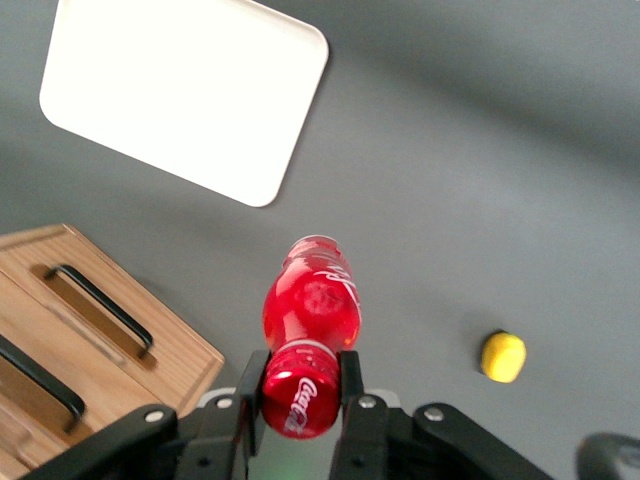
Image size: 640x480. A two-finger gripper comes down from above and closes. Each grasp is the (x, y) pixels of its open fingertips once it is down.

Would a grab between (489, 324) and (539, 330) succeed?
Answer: No

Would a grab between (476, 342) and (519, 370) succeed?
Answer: Yes

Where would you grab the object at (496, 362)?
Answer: [[483, 374], [515, 329]]

